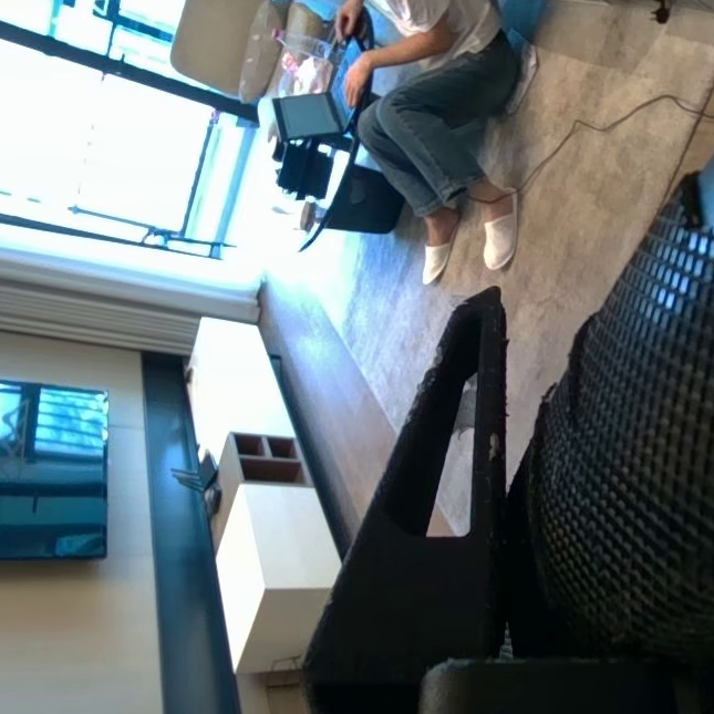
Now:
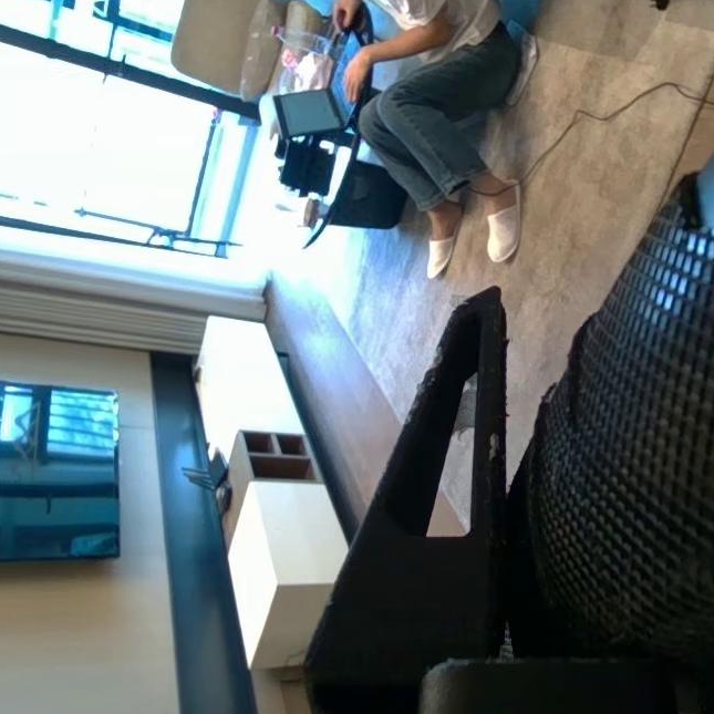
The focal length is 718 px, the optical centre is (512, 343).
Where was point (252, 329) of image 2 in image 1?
[246, 331]
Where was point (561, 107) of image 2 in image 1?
[560, 117]
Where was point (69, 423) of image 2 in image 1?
[57, 421]
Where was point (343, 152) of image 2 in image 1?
[341, 156]
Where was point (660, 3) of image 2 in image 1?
[660, 17]
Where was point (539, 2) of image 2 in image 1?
[540, 13]
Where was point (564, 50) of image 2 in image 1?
[564, 60]
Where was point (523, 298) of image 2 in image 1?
[518, 305]
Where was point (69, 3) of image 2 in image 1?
[69, 1]
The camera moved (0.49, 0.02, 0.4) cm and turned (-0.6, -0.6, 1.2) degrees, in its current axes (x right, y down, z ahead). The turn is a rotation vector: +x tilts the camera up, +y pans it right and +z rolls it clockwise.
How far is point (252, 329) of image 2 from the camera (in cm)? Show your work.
In image 1: (246, 331)
Lens distortion: small
Without the rotation = (246, 331) rotated by (0.6, 0.6, -1.2) degrees = (254, 329)
Parallax in x = 254 - 252 = 2 px, too small to triangulate
Depth by eye ~ 419.9 cm
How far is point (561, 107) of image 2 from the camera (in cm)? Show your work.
In image 1: (560, 117)
Lens distortion: small
Without the rotation = (560, 117) rotated by (0.6, 0.6, -1.2) degrees = (563, 108)
Parallax in x = 563 - 561 = 2 px, too small to triangulate
Depth by eye ~ 217.5 cm
